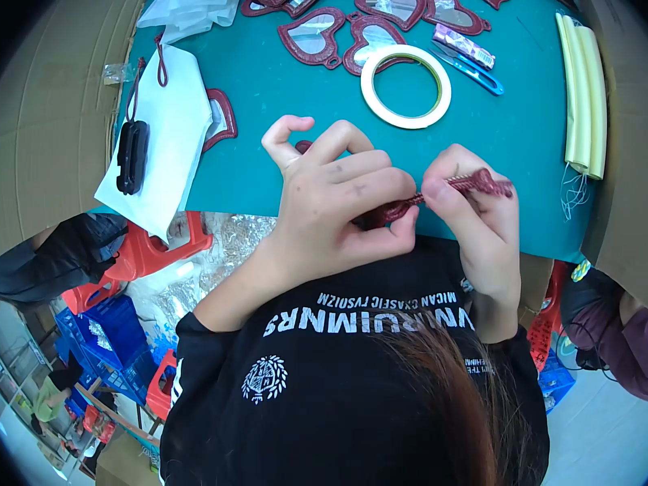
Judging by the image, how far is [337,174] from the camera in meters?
0.132

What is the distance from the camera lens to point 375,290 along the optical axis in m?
0.241

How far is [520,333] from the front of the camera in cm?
24.4

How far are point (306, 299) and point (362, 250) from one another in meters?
0.098

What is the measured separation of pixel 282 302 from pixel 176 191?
0.224 meters

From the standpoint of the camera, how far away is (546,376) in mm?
899

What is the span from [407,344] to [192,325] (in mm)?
249

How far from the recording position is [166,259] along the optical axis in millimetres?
854

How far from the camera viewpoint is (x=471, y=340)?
172 mm

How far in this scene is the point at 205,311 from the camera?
0.253 metres

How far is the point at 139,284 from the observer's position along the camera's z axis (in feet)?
4.172

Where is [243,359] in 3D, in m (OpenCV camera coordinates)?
(-0.079, 0.111, 0.213)

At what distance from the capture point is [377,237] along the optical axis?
15.1cm

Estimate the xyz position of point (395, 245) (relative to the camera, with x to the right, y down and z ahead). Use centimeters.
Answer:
(4.4, 0.1, 14.8)

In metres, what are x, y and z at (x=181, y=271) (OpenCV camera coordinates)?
(-0.784, 0.146, 1.199)
